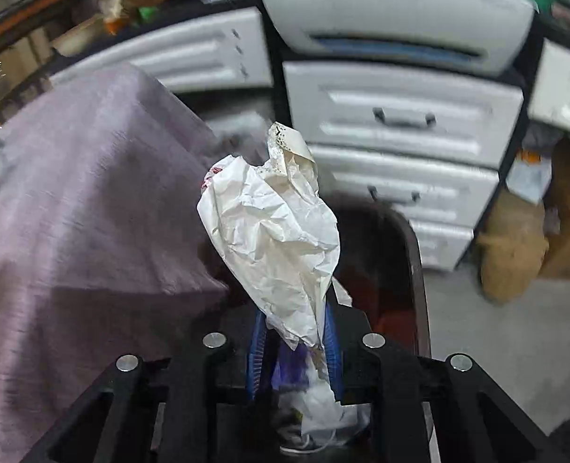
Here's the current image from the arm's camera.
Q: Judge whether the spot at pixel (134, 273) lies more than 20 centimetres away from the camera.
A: nope
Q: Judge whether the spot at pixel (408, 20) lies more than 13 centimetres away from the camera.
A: yep
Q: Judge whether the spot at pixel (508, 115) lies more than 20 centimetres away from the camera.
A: yep
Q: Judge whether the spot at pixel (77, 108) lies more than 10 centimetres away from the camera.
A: yep
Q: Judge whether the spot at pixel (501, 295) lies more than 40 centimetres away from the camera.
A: yep
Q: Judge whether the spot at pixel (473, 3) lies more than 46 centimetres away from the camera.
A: nope
